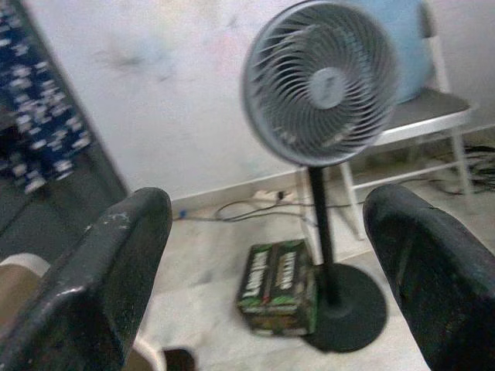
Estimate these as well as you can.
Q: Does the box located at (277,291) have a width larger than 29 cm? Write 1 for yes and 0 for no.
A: 0
